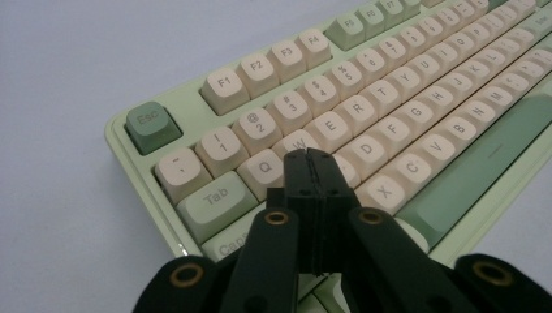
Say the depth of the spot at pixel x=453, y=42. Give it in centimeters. 17.3 cm
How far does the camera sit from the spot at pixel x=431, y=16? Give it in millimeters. 180 mm
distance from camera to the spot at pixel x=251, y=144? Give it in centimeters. 12.3 cm
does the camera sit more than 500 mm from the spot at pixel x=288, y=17 no
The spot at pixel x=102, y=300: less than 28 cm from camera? yes
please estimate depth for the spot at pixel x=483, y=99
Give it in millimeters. 150 mm
